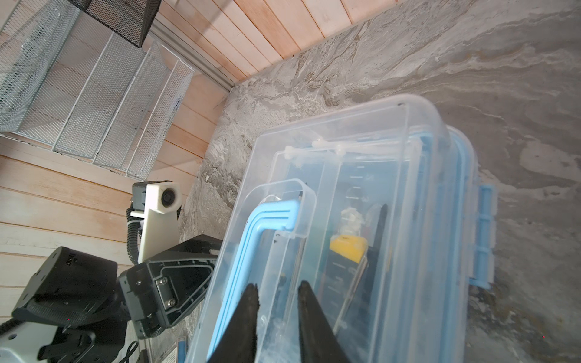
**How far is the blue handle @ <275, 216> beyond where the jaws currently end, along the gripper axis (cm)? Just the number.**
4.9

